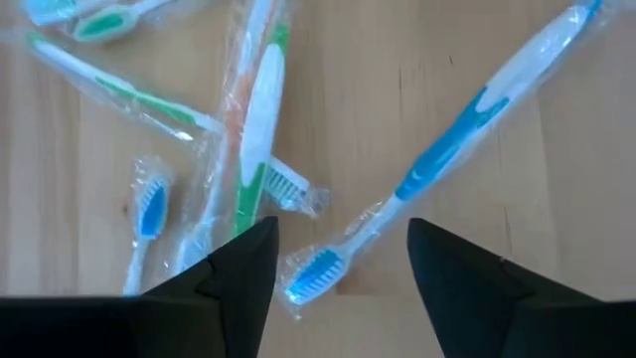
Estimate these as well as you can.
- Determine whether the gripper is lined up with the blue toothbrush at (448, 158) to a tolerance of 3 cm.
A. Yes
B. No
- B.
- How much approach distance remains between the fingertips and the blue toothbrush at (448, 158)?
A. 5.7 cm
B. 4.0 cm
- B.
